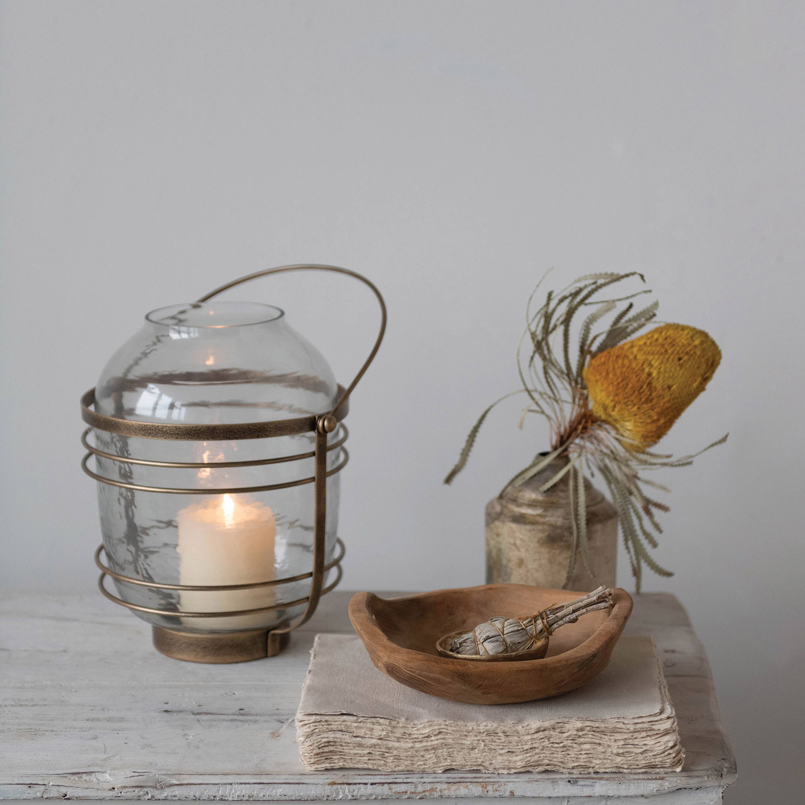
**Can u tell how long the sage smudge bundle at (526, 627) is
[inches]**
I make the sage smudge bundle at (526, 627) about 5.0 in.

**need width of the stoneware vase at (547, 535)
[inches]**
Probably around 4.5 in.

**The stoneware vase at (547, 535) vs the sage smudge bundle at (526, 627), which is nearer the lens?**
The sage smudge bundle is closer.

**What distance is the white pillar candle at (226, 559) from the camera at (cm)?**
About 104.7 cm.

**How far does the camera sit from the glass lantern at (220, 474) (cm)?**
105.5 cm from the camera.

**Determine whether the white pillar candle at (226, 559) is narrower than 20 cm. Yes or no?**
Yes

